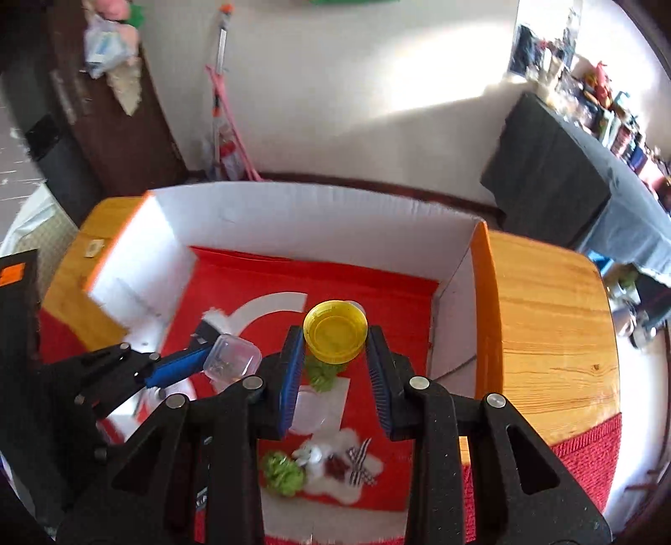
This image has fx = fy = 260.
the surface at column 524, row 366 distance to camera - 7.8 in
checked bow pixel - column 359, row 464
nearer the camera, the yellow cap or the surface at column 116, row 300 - The yellow cap
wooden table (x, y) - column 550, row 318
